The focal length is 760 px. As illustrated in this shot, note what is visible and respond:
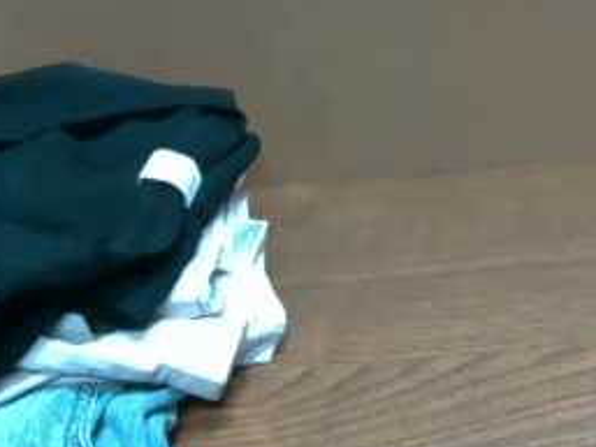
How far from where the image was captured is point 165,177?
410 millimetres

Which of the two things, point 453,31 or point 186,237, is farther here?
point 453,31

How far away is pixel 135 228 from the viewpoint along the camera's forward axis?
383mm

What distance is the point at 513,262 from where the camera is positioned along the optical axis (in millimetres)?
472

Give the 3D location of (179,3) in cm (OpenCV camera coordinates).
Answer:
(-8.2, -15.6, 56.0)

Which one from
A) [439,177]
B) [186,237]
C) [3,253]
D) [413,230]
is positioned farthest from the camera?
[439,177]

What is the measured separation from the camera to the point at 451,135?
1.970 feet

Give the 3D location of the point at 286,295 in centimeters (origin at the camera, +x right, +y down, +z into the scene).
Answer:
(-0.6, 4.5, 47.6)

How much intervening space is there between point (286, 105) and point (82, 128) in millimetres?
174

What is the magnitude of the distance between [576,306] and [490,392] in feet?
0.304

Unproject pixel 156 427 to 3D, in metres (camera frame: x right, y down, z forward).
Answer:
(-0.061, 0.090, 0.338)

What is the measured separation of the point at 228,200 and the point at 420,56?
19.5 cm

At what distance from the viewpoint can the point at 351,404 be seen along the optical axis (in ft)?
1.222

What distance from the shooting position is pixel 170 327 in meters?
0.379

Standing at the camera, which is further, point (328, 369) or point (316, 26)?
point (316, 26)

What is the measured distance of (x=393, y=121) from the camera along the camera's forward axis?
0.598 m

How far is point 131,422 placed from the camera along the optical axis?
0.334 metres

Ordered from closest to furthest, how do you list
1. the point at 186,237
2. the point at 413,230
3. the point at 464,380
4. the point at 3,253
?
1. the point at 3,253
2. the point at 464,380
3. the point at 186,237
4. the point at 413,230

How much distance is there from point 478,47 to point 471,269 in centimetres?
18.7

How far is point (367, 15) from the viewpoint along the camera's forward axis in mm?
554

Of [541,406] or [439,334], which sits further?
[439,334]

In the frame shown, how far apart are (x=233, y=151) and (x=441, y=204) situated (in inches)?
6.76

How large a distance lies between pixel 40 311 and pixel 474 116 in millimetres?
371
